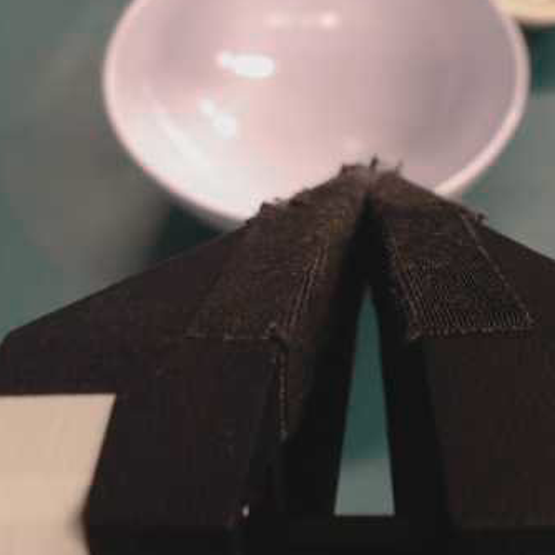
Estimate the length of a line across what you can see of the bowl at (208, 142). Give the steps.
Actual size: about 14.6 cm
Edge pixels: (103, 94), (522, 41)
Size in the image = sqrt((522 - 103)^2 + (94 - 41)^2) = 422 px
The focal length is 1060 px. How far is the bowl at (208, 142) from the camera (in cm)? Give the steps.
Depth = focal length * actual size / size in the image = 1060 * 14.6 / 422 = 36.7 cm
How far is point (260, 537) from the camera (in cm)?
6.1
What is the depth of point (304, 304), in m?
0.078
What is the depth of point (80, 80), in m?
0.416
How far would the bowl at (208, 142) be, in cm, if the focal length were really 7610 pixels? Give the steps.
Depth = focal length * actual size / size in the image = 7610 * 14.6 / 422 = 263.3 cm
